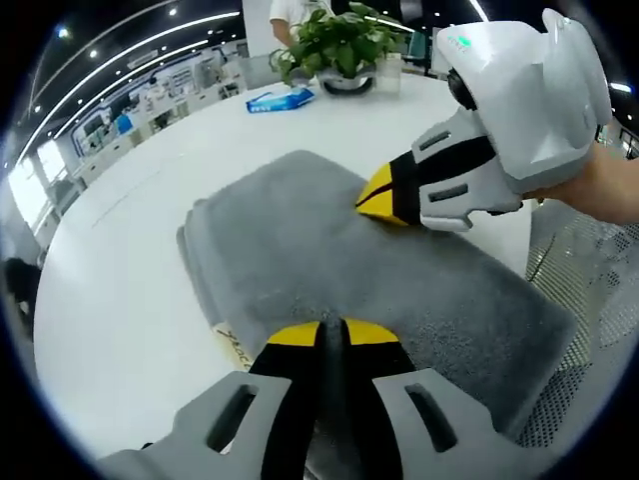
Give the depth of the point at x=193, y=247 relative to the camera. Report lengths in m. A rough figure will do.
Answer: That's 0.17 meters.
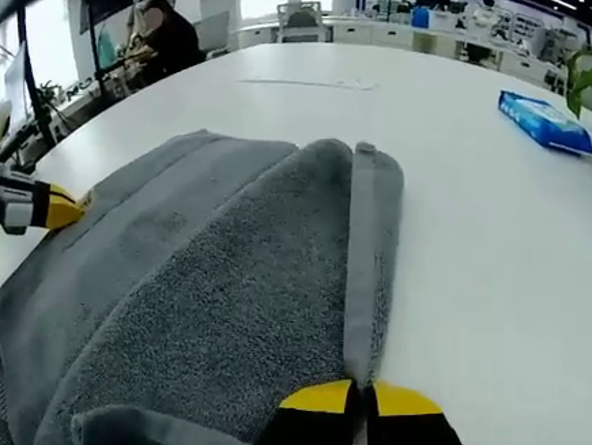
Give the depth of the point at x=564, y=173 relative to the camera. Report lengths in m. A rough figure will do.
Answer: That's 0.23 meters.
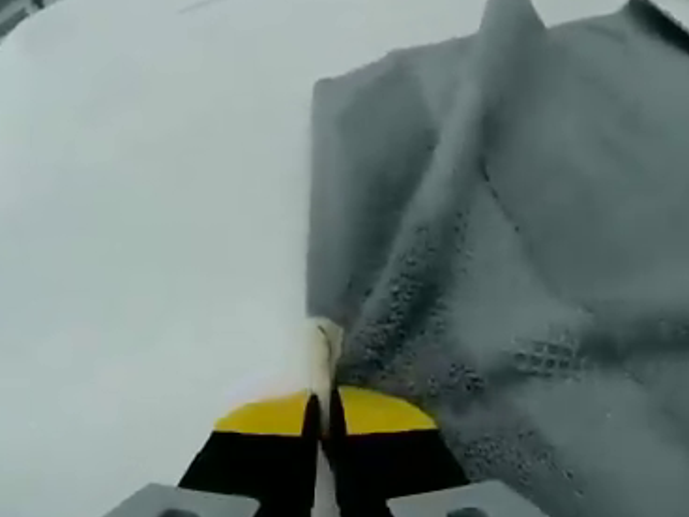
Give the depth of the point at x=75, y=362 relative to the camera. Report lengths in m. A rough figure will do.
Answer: That's 0.14 meters.
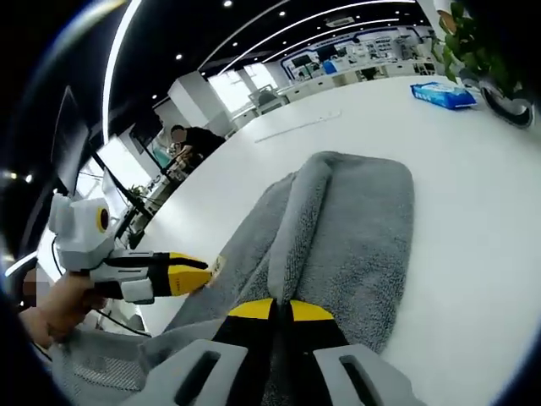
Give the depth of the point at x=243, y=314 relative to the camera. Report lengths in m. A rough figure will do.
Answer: That's 0.08 meters.
